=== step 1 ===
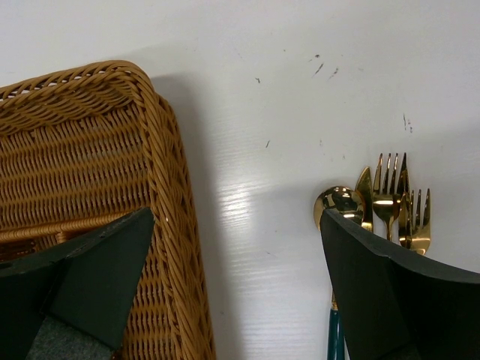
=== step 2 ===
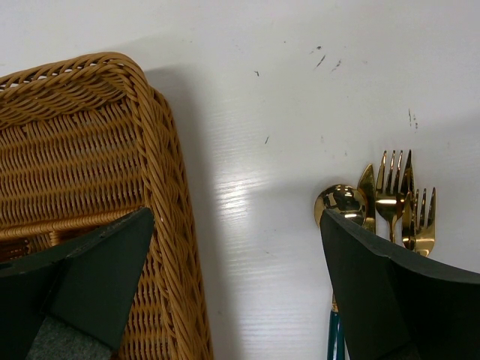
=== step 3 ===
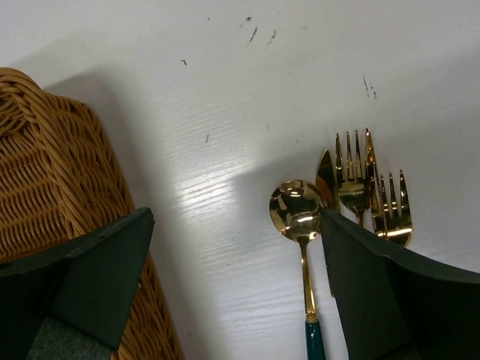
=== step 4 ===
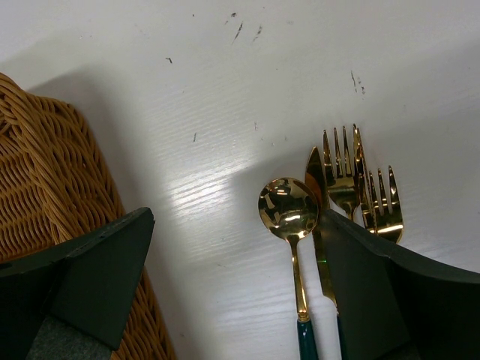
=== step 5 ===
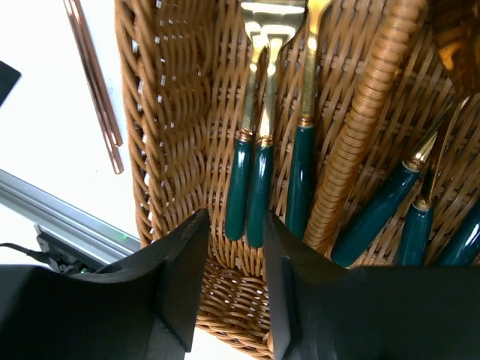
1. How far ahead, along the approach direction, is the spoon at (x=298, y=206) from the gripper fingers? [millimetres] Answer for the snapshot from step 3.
29
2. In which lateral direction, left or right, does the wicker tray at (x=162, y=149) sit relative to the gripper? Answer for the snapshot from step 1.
left
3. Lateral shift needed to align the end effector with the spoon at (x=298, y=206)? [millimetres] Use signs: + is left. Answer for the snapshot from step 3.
-40
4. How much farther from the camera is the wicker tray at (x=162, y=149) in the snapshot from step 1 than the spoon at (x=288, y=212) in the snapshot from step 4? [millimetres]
31
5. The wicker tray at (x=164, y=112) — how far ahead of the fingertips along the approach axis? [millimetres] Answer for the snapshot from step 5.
40
